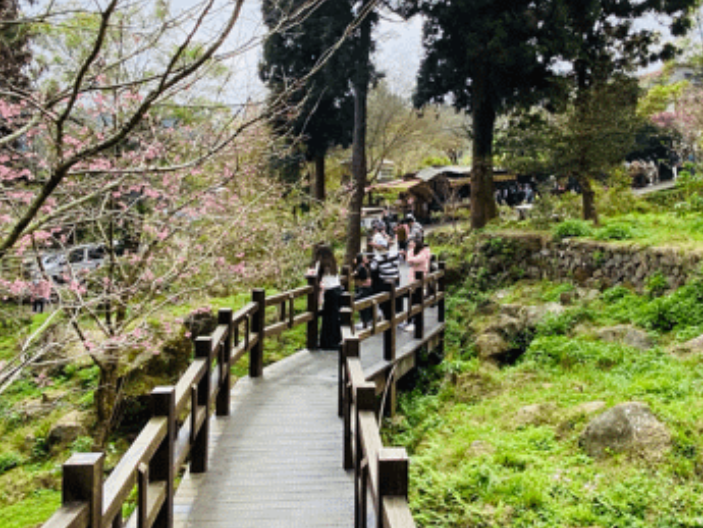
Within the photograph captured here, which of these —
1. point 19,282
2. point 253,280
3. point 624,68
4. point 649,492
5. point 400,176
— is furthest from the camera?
point 400,176

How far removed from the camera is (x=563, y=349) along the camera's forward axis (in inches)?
368

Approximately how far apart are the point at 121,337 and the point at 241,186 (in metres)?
3.84

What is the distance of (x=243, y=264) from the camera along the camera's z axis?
10.0 m

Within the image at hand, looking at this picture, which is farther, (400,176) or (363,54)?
(400,176)

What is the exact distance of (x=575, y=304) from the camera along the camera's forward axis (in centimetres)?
1155

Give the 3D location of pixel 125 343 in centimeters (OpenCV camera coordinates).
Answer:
(-198, 65, 655)

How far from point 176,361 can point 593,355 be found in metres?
5.28

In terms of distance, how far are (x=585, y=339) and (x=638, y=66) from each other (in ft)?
27.4

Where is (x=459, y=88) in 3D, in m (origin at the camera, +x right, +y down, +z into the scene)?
(2.62, -4.26, 16.63)

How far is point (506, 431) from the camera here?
7.02m

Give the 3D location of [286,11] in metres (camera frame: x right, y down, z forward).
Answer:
(-0.29, -1.14, 3.10)

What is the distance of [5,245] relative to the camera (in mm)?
2601

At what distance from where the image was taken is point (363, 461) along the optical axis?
4.21 m

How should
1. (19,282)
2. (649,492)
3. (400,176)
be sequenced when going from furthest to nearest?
(400,176)
(19,282)
(649,492)

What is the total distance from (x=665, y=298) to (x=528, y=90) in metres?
6.95

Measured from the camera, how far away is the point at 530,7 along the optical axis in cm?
1445

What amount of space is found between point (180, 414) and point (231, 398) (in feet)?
9.73

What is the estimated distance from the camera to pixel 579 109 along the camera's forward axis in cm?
1414

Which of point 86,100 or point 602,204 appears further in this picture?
point 602,204

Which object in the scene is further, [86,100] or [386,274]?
[386,274]

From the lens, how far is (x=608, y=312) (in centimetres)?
1064

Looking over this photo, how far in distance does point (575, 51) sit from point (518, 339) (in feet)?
22.3
